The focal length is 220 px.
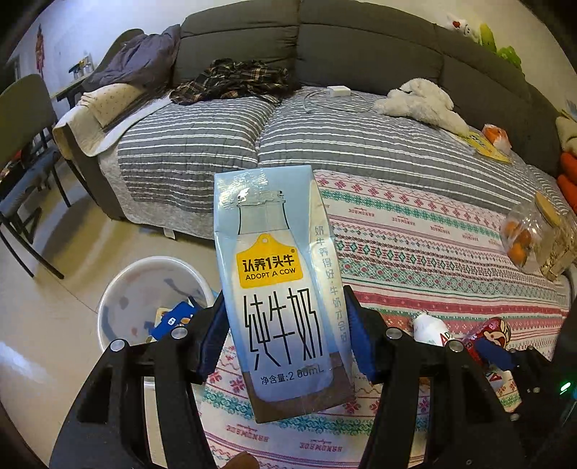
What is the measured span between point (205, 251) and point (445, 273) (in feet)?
2.066

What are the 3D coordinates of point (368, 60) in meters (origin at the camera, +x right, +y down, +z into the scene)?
(0.289, -0.629, 0.575)

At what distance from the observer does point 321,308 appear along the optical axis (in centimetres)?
9.6

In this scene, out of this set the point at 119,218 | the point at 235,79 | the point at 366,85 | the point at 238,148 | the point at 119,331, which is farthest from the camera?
the point at 119,218

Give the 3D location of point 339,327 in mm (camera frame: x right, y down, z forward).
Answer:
(24, 42, 94)

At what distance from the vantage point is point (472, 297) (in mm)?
226

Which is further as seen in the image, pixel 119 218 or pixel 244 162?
pixel 119 218

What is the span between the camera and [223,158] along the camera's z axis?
0.413m

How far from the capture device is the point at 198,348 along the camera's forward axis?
0.071m

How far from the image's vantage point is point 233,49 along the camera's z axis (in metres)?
0.612

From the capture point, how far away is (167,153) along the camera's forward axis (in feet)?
1.405

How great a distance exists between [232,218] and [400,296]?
0.227 m

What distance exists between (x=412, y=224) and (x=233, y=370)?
31.4 cm

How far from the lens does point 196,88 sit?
60.3 cm

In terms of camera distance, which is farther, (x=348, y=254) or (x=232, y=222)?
(x=348, y=254)

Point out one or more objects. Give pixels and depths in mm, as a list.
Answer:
- pale blue milk carton (281, 289): 94 mm

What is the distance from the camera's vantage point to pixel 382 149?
37.0 cm

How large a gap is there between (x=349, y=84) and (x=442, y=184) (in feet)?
1.755
